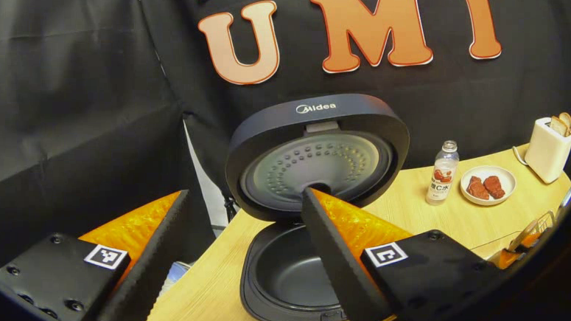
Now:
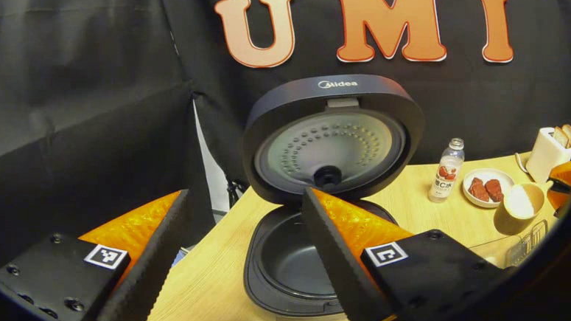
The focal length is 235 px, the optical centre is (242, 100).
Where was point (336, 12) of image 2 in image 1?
[319, 23]
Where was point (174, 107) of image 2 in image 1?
[165, 128]
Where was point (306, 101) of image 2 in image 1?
[285, 127]
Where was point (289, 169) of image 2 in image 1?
[276, 189]
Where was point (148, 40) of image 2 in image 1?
[134, 62]
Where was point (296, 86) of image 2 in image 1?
[275, 111]
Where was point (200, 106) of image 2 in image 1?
[190, 125]
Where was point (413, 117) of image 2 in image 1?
[397, 133]
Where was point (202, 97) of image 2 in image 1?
[192, 117]
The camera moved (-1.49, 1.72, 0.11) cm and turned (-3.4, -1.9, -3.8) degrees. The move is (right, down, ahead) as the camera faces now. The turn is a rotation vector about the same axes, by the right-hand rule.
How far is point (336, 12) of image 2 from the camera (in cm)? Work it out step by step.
In image 1: (319, 23)
Lens distortion: too large to triangulate
Depth by eye ~ 66.9 cm
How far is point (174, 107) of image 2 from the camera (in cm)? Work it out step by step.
In image 1: (165, 128)
Lens distortion: small
Corrected for the turn = (165, 128) rotated by (3.4, 1.9, 3.8) degrees = (173, 109)
Disparity in y = 109 - 107 = 2 px, too small to triangulate
Depth by eye ~ 98.5 cm
